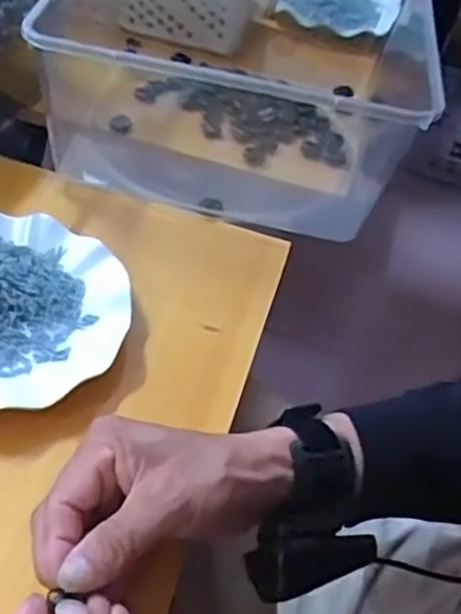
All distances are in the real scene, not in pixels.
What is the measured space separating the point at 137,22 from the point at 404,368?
0.90 meters

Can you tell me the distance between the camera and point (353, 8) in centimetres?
96.2

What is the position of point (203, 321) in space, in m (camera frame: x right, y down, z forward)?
(-0.021, 0.011, 0.540)

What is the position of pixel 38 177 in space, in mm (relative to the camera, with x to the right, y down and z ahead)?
(-167, -112, 633)

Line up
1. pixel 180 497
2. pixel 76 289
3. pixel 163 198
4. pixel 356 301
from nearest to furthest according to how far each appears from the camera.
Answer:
pixel 180 497
pixel 76 289
pixel 163 198
pixel 356 301

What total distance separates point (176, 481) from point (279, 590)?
0.09 meters

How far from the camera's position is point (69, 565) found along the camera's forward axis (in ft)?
1.10

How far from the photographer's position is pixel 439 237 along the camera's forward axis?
1.62 meters

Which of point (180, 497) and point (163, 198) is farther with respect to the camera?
point (163, 198)

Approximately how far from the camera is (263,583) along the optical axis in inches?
15.29

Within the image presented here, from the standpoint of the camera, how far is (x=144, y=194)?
62.1cm

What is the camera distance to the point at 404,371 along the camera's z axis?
4.877ft

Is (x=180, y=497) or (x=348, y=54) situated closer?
(x=180, y=497)

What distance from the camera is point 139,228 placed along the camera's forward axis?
0.60 meters

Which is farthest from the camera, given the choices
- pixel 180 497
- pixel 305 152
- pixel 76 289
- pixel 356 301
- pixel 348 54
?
pixel 356 301

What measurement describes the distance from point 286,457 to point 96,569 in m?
0.11

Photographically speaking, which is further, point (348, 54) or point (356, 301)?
point (356, 301)

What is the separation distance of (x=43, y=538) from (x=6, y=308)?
0.19 meters

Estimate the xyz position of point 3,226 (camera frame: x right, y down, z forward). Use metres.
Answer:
(-0.171, -0.060, 0.547)

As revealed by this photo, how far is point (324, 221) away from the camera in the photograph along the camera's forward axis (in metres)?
0.63

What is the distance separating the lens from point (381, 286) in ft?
5.08

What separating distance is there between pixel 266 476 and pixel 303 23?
27.12 inches

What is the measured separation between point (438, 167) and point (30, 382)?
1.35 metres
